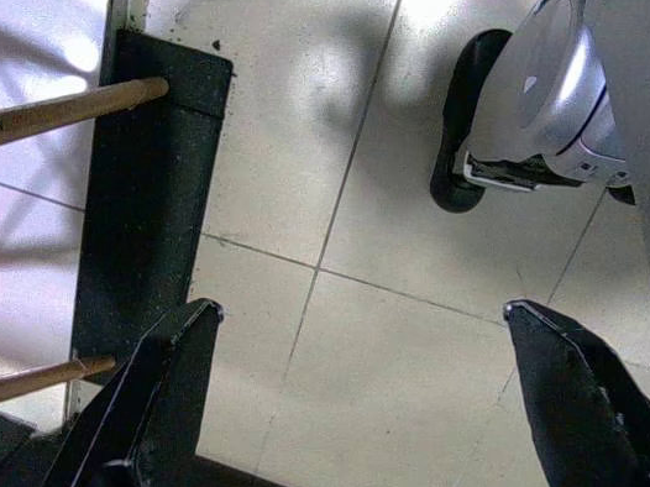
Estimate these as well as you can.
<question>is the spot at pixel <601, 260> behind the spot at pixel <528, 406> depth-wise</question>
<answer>yes</answer>
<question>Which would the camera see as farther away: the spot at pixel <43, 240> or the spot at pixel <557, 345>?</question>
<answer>the spot at pixel <43, 240></answer>
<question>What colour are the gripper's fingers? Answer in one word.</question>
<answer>Black</answer>
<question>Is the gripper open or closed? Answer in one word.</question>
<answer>Open</answer>
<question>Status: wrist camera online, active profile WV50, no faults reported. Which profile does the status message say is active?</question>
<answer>The active profile is WV50.</answer>
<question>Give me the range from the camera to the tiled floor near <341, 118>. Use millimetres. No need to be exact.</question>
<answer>578 millimeters</answer>
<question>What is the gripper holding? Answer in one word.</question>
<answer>Nothing</answer>
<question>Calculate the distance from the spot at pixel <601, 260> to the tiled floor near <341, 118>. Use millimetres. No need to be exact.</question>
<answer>351 millimeters</answer>
